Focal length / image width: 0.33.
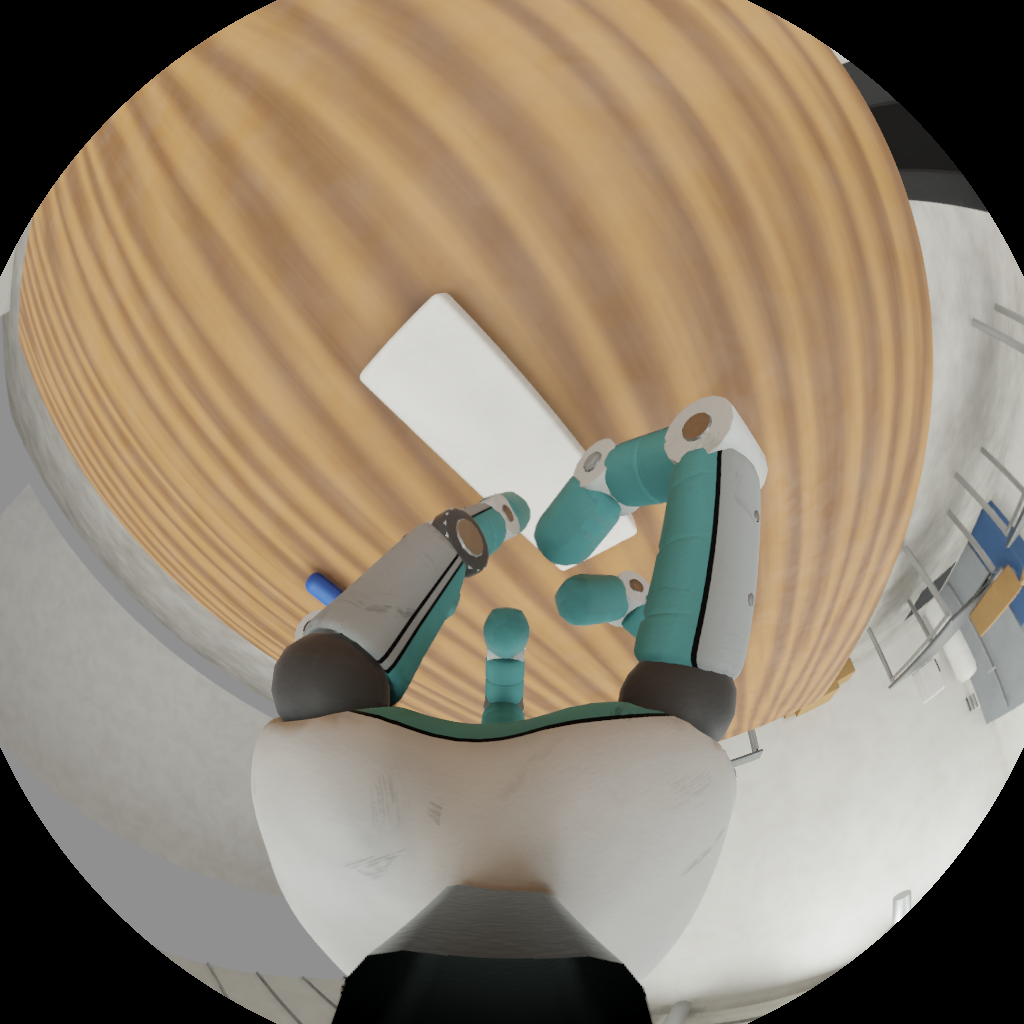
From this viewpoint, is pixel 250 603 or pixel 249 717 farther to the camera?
pixel 249 717

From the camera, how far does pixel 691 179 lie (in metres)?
0.101

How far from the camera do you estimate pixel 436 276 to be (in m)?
0.152

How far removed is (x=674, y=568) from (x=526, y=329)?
16.5cm

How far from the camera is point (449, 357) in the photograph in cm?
16.1

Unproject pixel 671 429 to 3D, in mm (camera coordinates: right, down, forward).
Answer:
(34, -18, 66)

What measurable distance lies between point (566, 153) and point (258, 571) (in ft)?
1.585

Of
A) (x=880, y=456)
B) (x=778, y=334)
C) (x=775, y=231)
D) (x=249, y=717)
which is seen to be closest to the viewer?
(x=775, y=231)

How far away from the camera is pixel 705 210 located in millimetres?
112

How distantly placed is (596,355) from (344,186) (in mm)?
183

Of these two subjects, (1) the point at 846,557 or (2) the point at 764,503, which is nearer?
(2) the point at 764,503

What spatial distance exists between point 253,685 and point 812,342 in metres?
6.525

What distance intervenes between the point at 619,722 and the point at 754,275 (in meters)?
0.231

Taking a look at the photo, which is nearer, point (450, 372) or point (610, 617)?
point (610, 617)

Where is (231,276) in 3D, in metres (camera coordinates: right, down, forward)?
(-0.193, -0.162, 0.135)

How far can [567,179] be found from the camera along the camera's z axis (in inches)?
4.45

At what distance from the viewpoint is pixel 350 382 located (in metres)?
0.192

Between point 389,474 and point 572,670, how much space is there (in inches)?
13.49

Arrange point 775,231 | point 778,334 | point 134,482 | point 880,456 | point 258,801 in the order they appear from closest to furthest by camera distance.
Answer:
point 258,801 < point 775,231 < point 778,334 < point 880,456 < point 134,482

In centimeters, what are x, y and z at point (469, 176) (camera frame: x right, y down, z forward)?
(-2.2, -17.4, 11.4)

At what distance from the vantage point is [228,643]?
9.275ft

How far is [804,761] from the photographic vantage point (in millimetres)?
2399

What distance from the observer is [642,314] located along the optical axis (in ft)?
0.518
